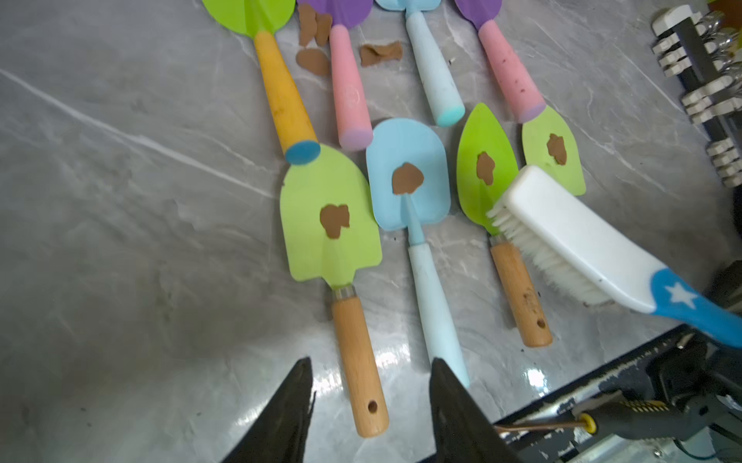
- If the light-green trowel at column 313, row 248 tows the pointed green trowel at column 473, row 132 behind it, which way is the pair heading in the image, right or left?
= left
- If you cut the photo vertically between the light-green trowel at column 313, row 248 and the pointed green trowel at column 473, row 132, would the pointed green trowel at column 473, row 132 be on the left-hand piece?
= no
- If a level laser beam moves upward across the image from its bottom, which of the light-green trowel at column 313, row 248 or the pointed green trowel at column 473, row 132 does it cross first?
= the light-green trowel
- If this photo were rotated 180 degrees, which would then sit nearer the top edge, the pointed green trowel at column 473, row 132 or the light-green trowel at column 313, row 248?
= the light-green trowel
